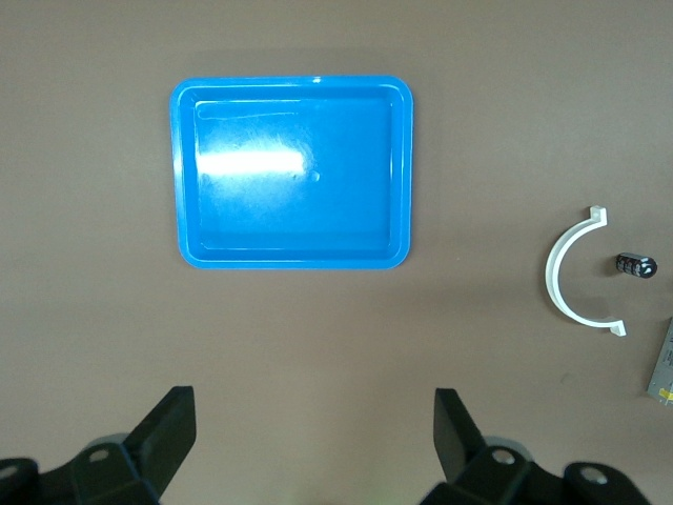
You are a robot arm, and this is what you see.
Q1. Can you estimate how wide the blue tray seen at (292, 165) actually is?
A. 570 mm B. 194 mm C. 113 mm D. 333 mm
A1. D. 333 mm

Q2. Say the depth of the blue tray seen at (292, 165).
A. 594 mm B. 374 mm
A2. A. 594 mm

